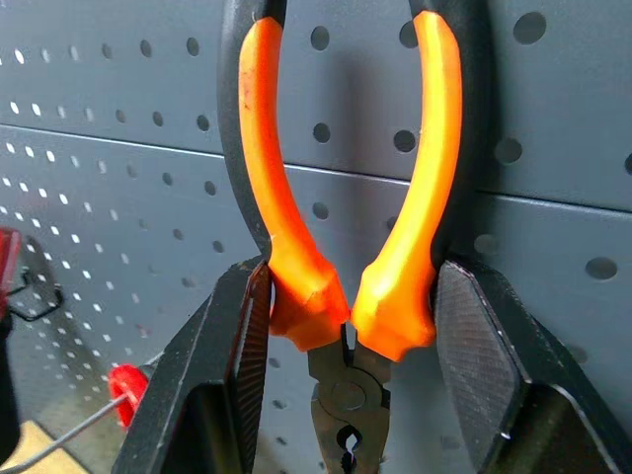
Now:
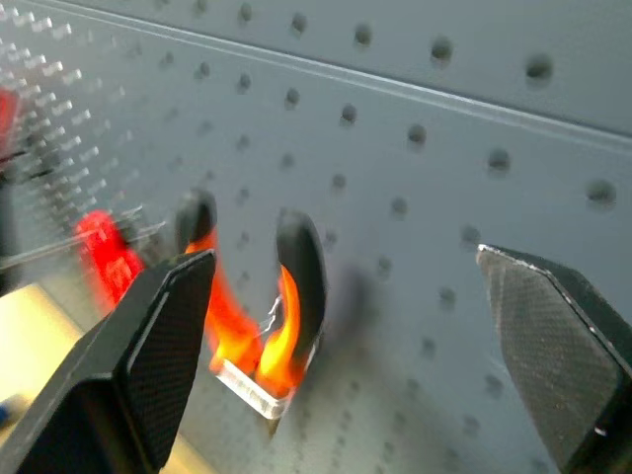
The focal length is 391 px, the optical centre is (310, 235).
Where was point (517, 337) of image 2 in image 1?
on the gripper
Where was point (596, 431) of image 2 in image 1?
on the gripper
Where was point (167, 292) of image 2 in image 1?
on the gripper
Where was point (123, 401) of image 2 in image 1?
on the gripper
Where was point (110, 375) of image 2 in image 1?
on the gripper
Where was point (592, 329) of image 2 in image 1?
on the gripper
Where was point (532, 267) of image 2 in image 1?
on the gripper
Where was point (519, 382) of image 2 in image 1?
on the gripper
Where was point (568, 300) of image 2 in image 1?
on the gripper
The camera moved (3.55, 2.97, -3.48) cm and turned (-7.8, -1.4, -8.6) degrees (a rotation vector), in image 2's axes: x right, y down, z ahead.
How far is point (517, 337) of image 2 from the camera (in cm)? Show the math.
Match in image 1: it moves with the camera, so can't triangulate
Estimated depth ≈ 8.4 cm
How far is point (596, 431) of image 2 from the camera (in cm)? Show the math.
Match in image 1: it moves with the camera, so can't triangulate
Estimated depth ≈ 6.2 cm
